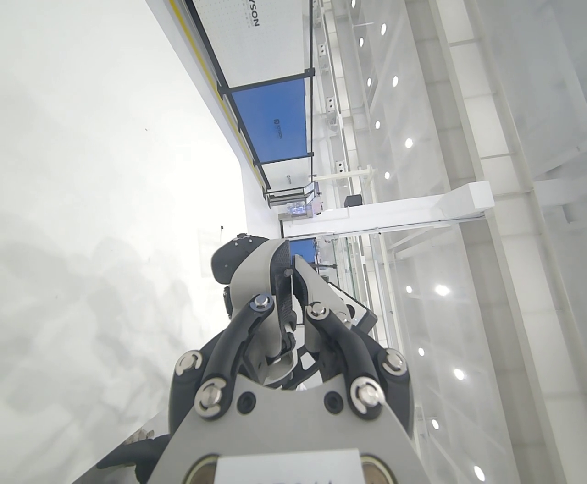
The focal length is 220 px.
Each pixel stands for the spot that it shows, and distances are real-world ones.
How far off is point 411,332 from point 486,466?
205.8 cm

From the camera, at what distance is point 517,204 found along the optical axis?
2.384 m

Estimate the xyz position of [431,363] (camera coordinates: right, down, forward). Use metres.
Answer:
(2.527, 1.937, 3.669)

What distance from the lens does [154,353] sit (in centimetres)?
24.8

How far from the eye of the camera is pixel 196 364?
73mm

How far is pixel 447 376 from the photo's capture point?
332.7 centimetres

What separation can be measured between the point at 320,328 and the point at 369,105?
18.845 ft

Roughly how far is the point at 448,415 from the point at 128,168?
4.951 meters

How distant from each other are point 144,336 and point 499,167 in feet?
12.142

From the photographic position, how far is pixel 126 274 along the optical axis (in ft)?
0.737

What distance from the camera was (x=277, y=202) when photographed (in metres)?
3.932

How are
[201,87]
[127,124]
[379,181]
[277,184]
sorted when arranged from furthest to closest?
[379,181] → [277,184] → [201,87] → [127,124]

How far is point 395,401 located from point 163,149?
0.394 metres

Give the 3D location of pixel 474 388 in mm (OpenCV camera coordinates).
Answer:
(2594, 1877, 2830)

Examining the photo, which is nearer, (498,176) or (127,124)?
(127,124)

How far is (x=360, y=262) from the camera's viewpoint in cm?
491.1

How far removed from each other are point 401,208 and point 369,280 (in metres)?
2.038

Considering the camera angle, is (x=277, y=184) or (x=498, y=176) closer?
(x=498, y=176)

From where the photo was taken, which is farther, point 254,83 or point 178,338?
point 254,83

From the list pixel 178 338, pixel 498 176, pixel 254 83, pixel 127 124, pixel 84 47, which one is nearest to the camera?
pixel 84 47

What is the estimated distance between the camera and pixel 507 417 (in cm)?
240.5

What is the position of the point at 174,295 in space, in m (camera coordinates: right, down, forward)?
(-0.169, 0.059, 0.301)

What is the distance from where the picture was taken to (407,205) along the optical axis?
3.357 metres
